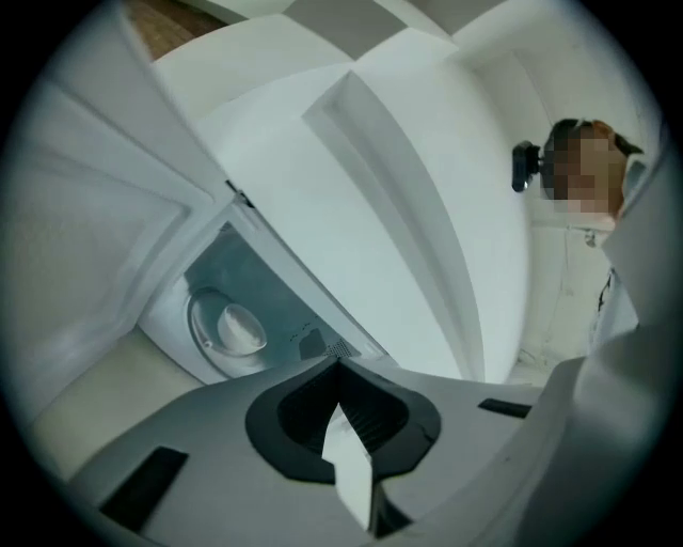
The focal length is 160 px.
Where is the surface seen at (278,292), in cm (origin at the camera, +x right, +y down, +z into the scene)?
(-17.5, 5.3, 42.5)

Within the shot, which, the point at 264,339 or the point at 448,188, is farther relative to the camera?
the point at 448,188

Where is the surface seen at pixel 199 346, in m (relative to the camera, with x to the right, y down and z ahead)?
(-0.210, 0.109, 0.179)

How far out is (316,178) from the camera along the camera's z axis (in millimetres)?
443

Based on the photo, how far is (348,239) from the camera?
51.2 cm

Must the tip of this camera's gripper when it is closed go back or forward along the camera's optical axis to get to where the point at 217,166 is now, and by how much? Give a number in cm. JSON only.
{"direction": "back", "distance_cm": 2.8}

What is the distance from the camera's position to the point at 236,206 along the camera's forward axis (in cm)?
14.8

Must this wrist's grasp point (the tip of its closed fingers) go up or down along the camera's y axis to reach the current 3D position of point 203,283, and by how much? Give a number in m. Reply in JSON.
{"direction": "up", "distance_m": 0.030}

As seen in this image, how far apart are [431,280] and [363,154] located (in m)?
0.60

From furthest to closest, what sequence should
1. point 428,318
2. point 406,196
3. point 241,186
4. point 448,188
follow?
point 428,318
point 406,196
point 448,188
point 241,186

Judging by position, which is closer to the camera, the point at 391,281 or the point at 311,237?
the point at 311,237

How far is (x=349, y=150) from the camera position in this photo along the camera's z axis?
1.504 feet

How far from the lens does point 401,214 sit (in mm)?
569

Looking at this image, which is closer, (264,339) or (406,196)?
(264,339)

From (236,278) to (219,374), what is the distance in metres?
0.26

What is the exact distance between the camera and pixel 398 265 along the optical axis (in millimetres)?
603

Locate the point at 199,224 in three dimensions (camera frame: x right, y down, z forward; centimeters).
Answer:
(-13.5, -4.6, 12.0)

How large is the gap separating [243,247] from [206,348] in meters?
0.26

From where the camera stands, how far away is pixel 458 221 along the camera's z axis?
47.9 cm

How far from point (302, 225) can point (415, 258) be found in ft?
1.51

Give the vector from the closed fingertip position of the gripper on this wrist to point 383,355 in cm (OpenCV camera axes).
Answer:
(6.7, 9.3, 15.4)

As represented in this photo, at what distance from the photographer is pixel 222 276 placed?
0.36 m

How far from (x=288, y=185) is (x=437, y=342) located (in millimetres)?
1037

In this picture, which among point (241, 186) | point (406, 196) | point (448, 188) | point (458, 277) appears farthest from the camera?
point (458, 277)

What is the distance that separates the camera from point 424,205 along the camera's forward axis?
1.679ft

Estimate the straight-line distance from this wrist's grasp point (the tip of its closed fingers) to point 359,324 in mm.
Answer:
126

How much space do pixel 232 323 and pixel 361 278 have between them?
41.1 centimetres
